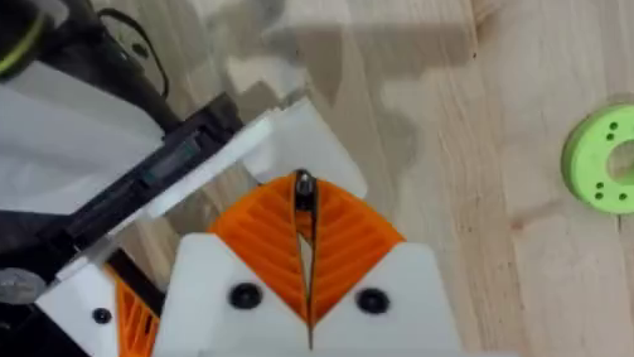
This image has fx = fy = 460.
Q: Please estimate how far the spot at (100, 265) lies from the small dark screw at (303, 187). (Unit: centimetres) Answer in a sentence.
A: The Euclidean distance from the spot at (100, 265) to the small dark screw at (303, 187) measures 13.7 cm.
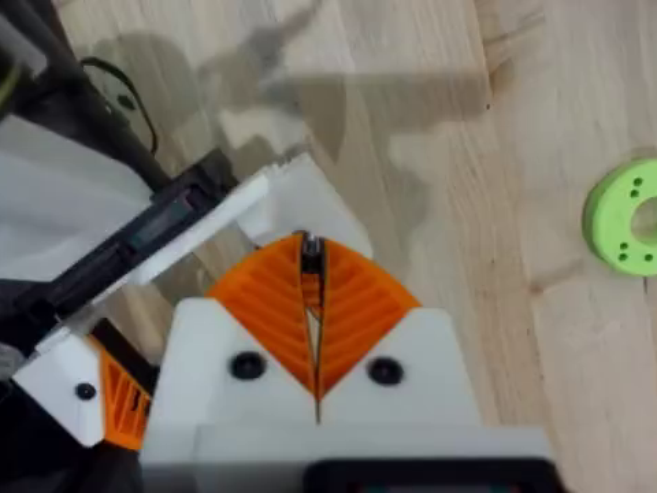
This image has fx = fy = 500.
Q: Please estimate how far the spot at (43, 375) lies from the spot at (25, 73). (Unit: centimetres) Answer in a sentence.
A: The Euclidean distance from the spot at (43, 375) to the spot at (25, 73) measures 18.5 cm.
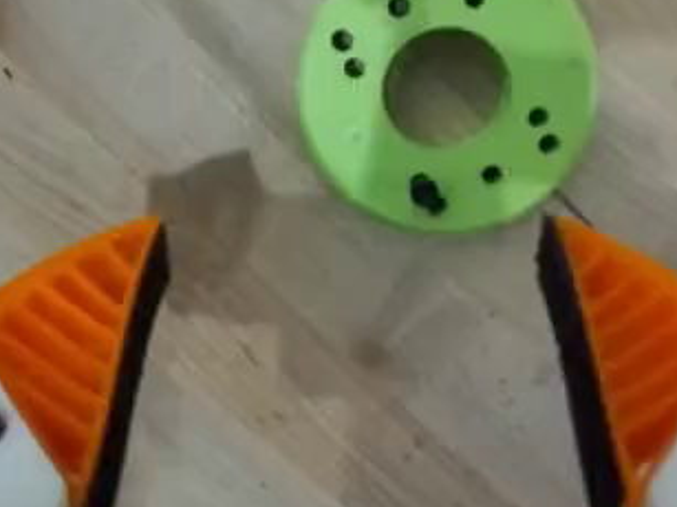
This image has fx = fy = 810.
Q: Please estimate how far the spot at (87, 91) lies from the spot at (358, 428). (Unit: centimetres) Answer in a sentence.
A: The Euclidean distance from the spot at (87, 91) to the spot at (358, 428) measures 15.1 cm.
